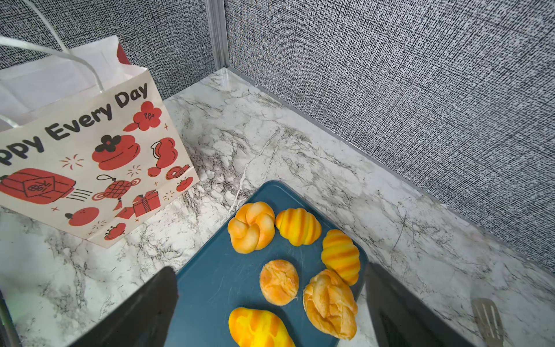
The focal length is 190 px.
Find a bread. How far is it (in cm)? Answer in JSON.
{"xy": [328, 300], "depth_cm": 31.1}
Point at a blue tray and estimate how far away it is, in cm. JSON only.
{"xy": [218, 286], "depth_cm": 35.0}
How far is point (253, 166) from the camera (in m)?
0.498
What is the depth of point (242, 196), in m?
0.452
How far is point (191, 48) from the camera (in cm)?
61.0
